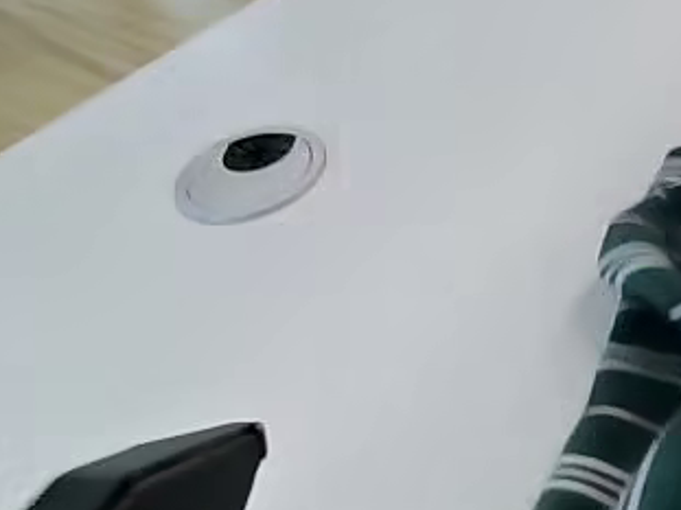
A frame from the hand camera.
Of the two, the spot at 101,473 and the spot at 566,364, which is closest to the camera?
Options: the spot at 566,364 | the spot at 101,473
the spot at 101,473
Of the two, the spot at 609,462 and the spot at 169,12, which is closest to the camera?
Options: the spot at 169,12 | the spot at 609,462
the spot at 609,462
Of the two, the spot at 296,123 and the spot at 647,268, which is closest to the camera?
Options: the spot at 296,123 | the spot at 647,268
the spot at 647,268
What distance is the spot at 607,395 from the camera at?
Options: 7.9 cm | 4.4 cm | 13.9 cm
13.9 cm
